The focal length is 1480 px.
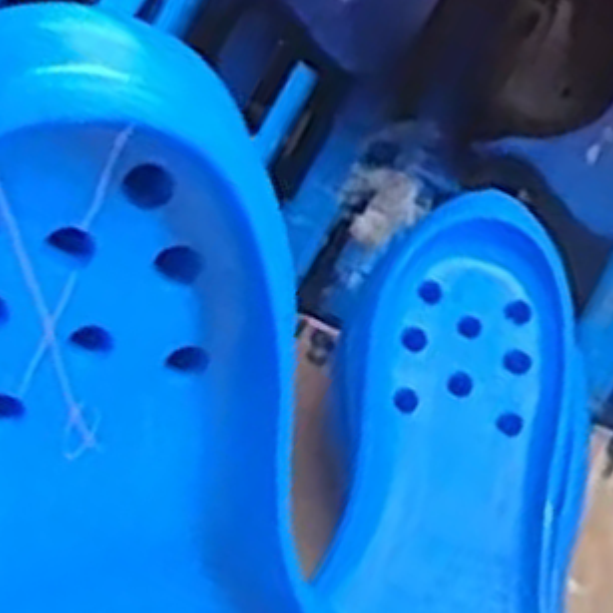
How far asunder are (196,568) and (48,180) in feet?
0.32

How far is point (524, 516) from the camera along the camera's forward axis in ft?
1.60

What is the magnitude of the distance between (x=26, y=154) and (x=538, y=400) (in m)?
0.28

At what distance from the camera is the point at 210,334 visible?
287 millimetres

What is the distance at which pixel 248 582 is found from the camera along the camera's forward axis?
0.32 metres

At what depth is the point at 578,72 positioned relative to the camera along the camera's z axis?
0.63 metres

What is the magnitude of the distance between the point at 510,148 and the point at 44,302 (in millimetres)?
376

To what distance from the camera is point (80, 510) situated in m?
0.30

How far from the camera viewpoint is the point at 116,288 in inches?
10.85

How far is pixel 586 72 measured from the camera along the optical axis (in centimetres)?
63.0

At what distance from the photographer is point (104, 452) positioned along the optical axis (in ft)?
0.96

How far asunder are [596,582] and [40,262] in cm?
32.1

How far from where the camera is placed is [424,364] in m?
0.50

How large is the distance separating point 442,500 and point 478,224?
0.312 feet

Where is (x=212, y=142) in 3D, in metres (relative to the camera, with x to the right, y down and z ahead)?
(-0.016, -0.028, 0.258)

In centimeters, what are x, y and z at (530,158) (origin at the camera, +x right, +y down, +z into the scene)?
(9.3, -6.1, 62.1)

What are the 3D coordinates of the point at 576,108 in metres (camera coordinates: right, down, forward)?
(0.113, -0.083, 0.628)
